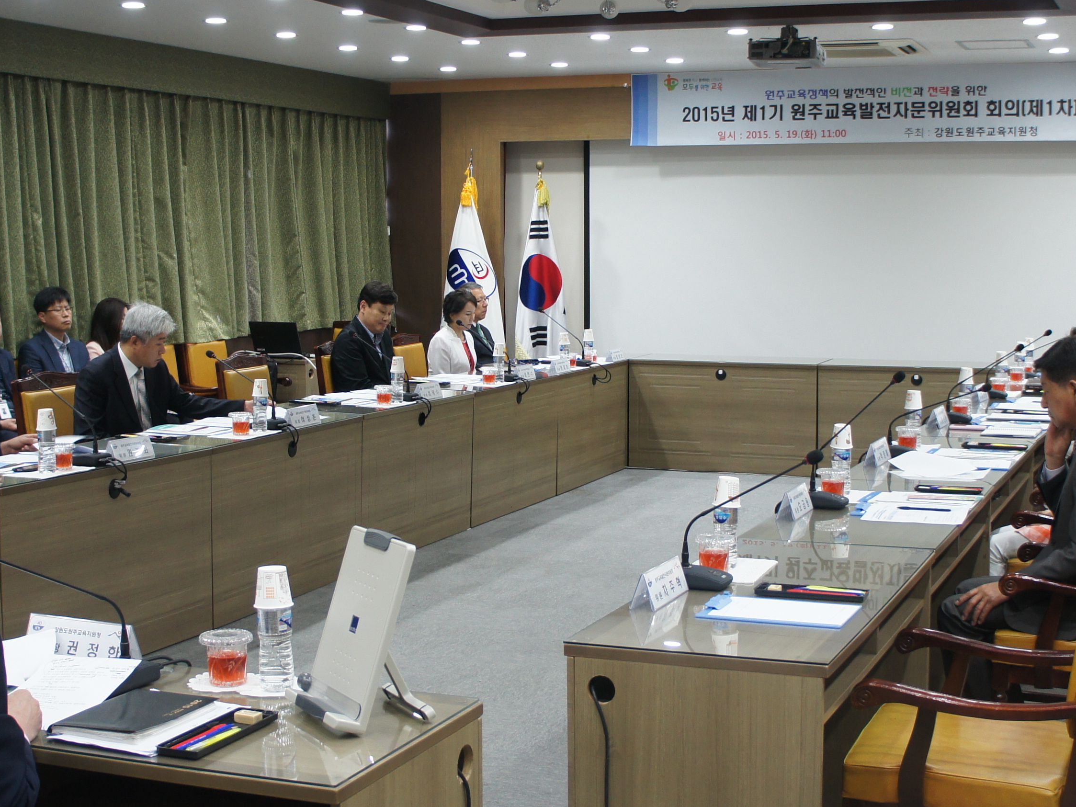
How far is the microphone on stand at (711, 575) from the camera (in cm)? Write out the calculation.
Edge pixels: (812, 449), (699, 589)
Physical size across the line of sight ≈ 43.4 cm
Size in the image = √((812 - 699)² + (589 - 449)²) = 180 px
Focal length ≈ 1650 px
Distance from the camera = focal length · physical size / size in the image = 1650 · 43.4 / 180 = 397.8 cm
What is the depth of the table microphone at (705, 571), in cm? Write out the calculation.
Edge pixels: (814, 449), (706, 590)
Physical size across the line of sight ≈ 42.8 cm
Size in the image = √((814 - 706)² + (590 - 449)²) = 178 px
Distance from the camera = focal length · physical size / size in the image = 1650 · 42.8 / 178 = 396.7 cm
